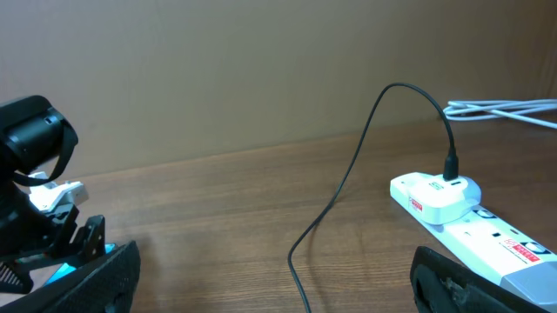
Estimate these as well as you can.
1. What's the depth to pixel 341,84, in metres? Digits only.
0.57
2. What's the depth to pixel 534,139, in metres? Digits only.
0.45
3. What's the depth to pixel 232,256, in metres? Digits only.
0.35
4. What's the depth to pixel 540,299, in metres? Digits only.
0.21
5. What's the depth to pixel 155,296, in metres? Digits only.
0.32
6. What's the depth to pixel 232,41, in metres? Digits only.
0.55
